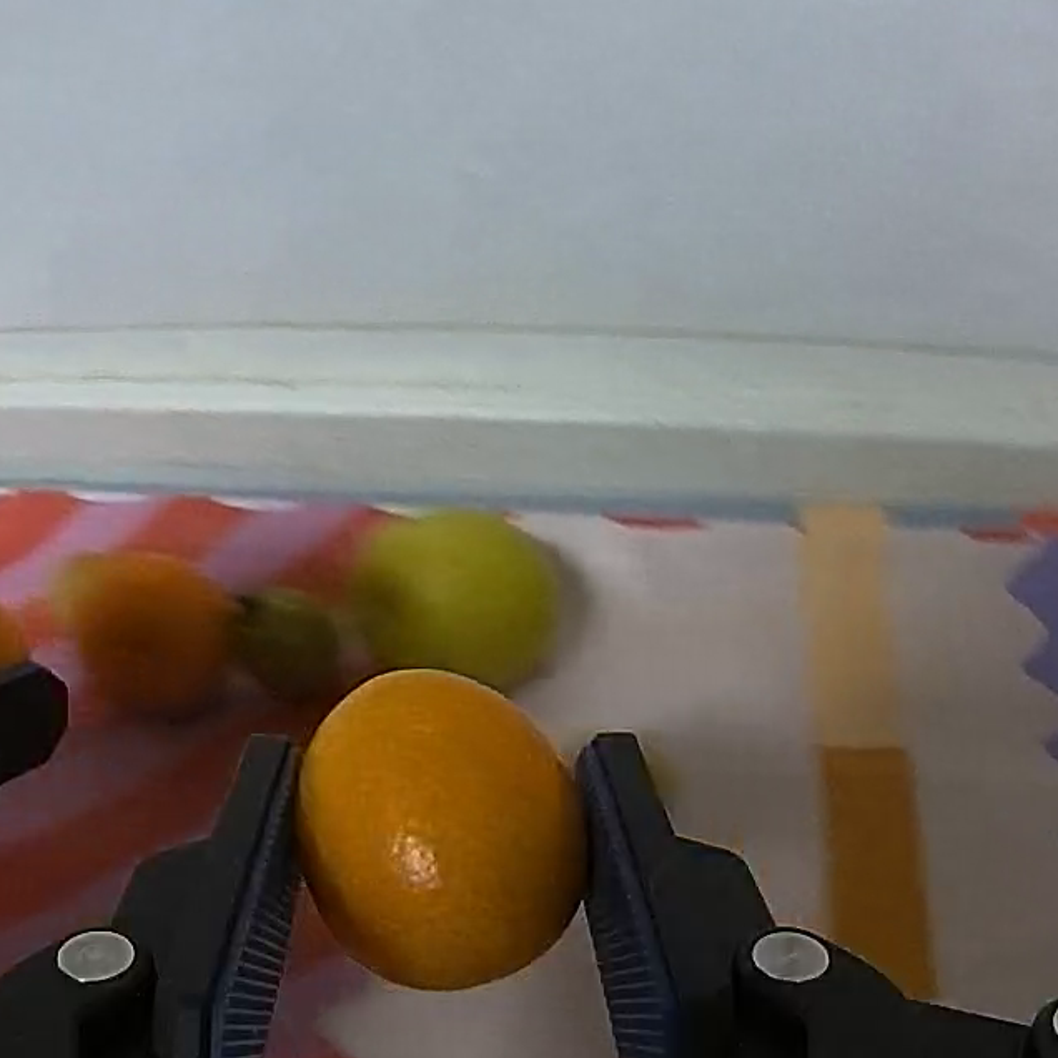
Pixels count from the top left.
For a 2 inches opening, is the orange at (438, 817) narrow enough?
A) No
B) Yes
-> B) Yes
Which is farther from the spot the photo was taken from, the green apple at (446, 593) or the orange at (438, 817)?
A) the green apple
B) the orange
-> A) the green apple
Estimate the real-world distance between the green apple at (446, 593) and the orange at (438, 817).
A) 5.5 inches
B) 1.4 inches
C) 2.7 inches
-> A) 5.5 inches
